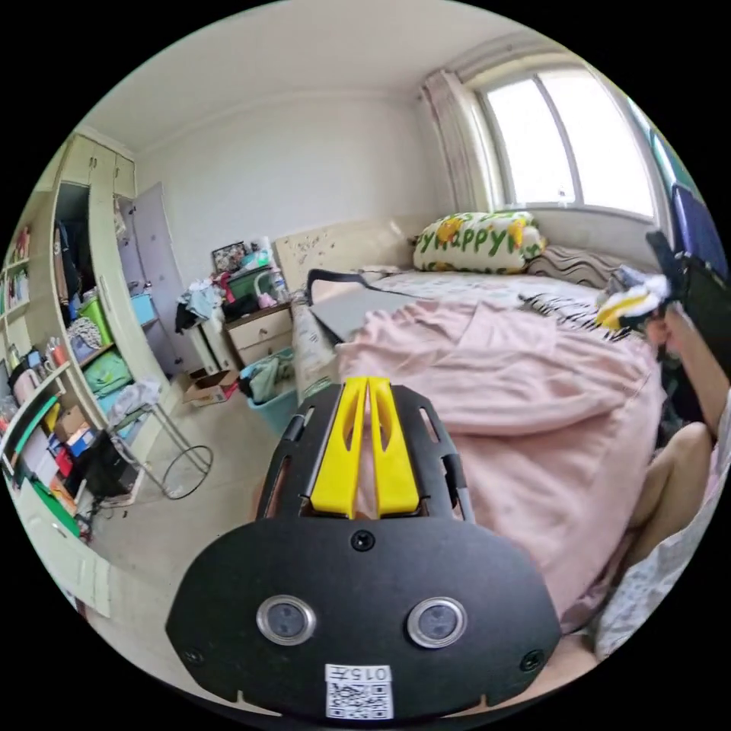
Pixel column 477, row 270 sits 153.9 cm from the camera.
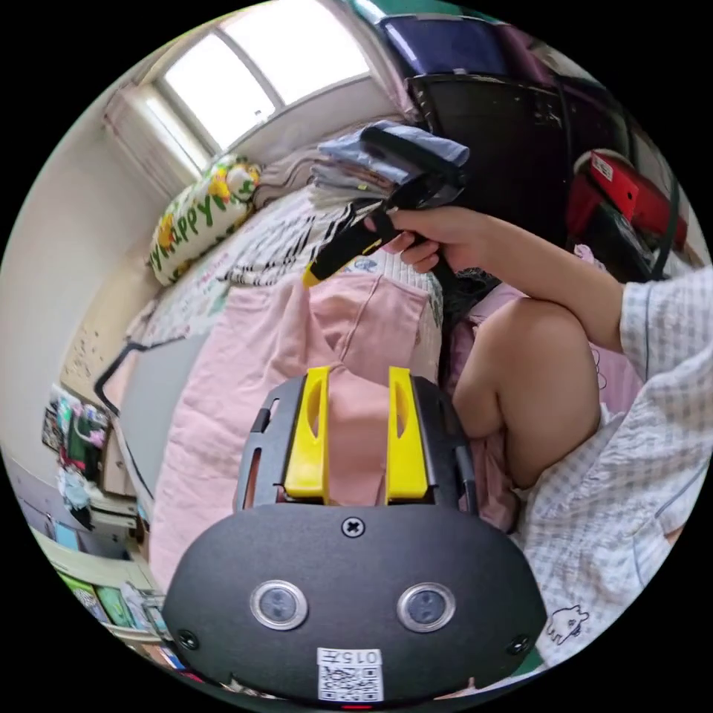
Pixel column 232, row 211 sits 98.6 cm from the camera.
